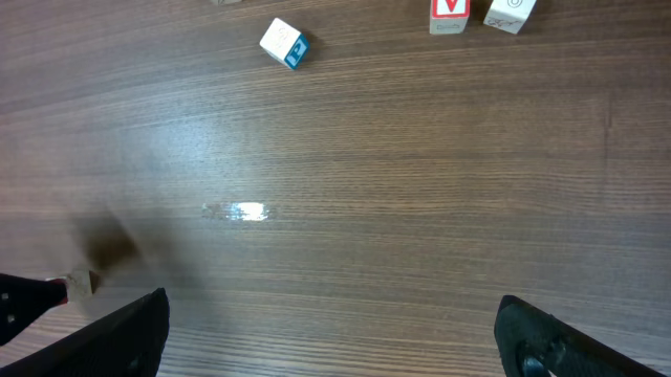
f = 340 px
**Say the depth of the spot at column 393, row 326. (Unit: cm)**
32.1 centimeters

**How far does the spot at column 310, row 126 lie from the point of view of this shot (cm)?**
34.1 centimeters

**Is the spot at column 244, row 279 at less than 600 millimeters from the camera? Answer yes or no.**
yes

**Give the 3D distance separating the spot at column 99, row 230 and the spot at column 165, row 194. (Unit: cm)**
10.0 centimeters

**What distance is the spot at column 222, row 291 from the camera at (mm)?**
360 millimeters

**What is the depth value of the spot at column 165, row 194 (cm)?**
37.7 centimeters

